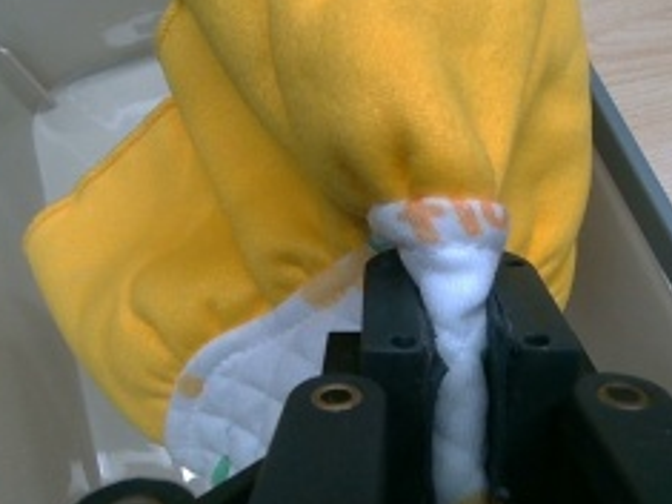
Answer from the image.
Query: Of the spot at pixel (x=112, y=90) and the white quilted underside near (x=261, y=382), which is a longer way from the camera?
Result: It would be the spot at pixel (x=112, y=90).
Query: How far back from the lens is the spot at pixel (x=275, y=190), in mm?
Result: The camera is 126 millimeters from the spot at pixel (x=275, y=190).
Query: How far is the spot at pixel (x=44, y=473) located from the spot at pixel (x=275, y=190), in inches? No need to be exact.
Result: About 5 inches, straight-line.
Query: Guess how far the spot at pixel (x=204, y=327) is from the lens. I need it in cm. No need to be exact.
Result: Close to 15 centimeters.
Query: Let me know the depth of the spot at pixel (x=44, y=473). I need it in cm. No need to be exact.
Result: Estimated at 20 centimeters.
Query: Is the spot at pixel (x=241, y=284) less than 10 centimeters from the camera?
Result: no
